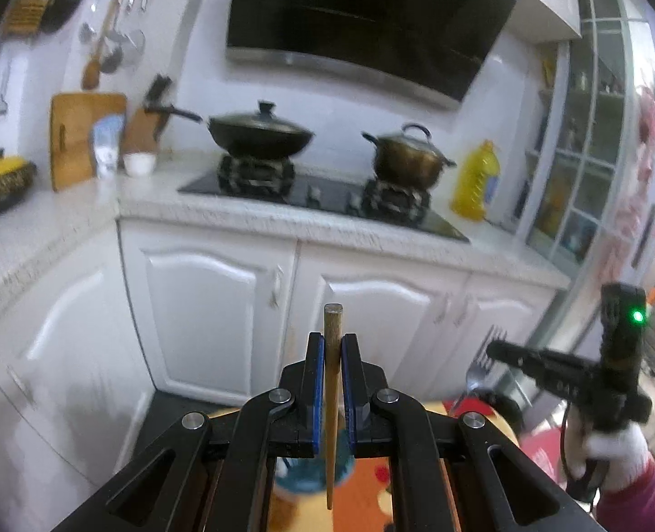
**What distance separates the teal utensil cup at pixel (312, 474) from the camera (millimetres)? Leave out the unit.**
274

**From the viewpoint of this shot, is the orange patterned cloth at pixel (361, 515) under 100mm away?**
No

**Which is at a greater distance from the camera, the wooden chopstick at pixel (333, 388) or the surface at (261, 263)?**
surface at (261, 263)

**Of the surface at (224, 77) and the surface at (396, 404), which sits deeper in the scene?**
surface at (224, 77)

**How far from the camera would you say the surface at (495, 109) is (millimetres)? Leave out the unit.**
957

